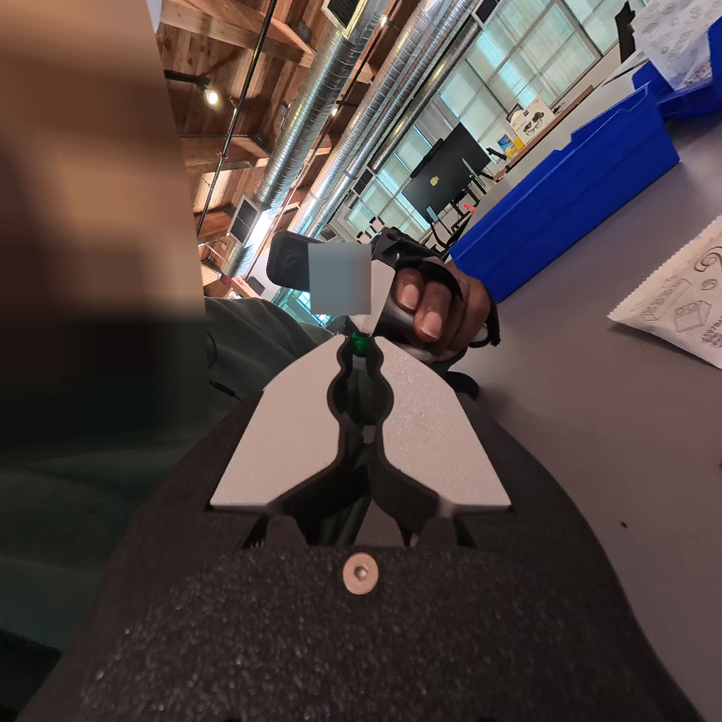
[request] Does the spot at pixel (x=148, y=486) appear closer to the camera than the spot at pixel (x=397, y=392) in this picture? Reply YES or NO.
[reply] NO
[request] Tell me how far into the scene the spot at pixel (x=341, y=4) sits, measured from the camera. Answer in cm. Leave out the unit.
[reply] 264.3
[request] Give the depth of the spot at pixel (x=419, y=277) relative to the camera. Answer in cm. Leave out the unit.
[reply] 17.8
